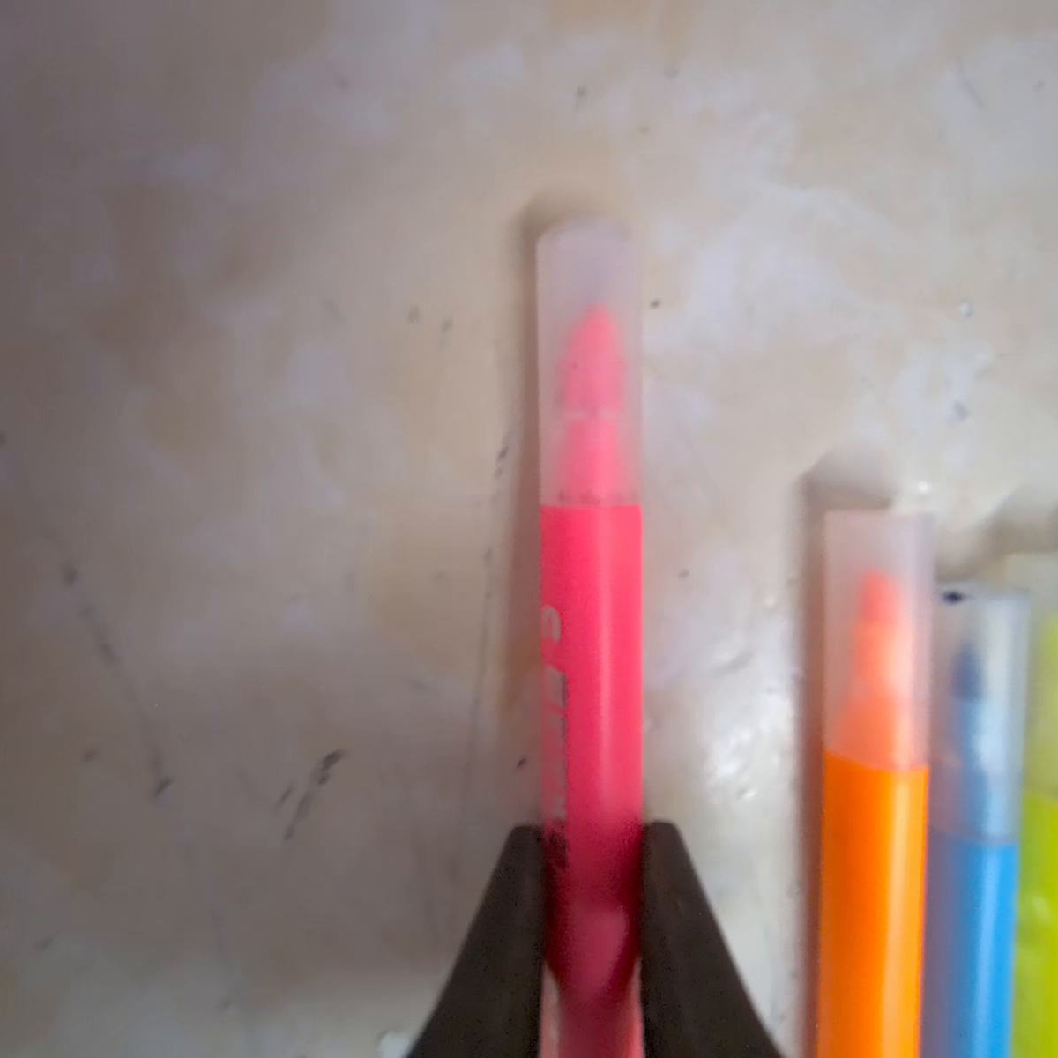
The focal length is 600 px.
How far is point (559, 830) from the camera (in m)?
0.086
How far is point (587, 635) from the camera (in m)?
0.082
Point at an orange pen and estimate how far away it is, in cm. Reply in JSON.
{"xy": [875, 545], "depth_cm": 9.2}
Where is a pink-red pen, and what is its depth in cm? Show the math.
Position in the image: (599, 894)
Endpoints: (540, 639), (641, 638)
Size in pixels = sqrt((641 - 540)^2 + (639 - 638)^2) = 101 px
Real size ≈ 1.4 cm
Depth = focal length * real size / size in pixels = 600 * 1.4 / 101 = 8.3 cm
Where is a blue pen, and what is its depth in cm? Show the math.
Position in the image: (981, 633)
Endpoints: (929, 819), (1019, 822)
Size in pixels = sqrt((1019 - 929)^2 + (822 - 819)^2) = 90 px
Real size ≈ 1.3 cm
Depth = focal length * real size / size in pixels = 600 * 1.3 / 90 = 8.7 cm
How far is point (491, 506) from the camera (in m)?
0.094
